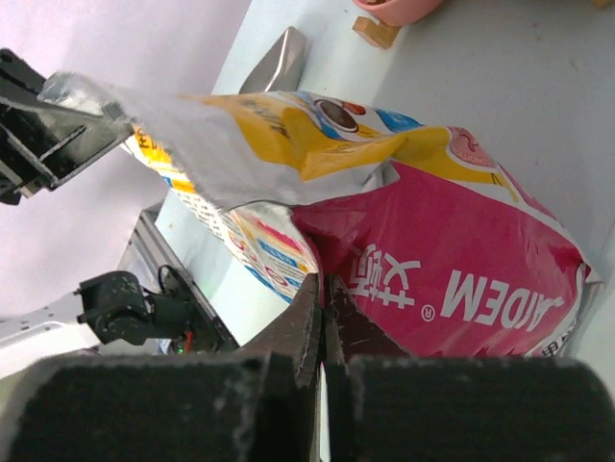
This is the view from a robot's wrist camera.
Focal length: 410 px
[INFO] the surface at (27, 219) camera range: 756 millimetres.
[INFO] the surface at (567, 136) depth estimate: 311 millimetres.
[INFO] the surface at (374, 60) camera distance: 479 millimetres.
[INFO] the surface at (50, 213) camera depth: 771 millimetres.
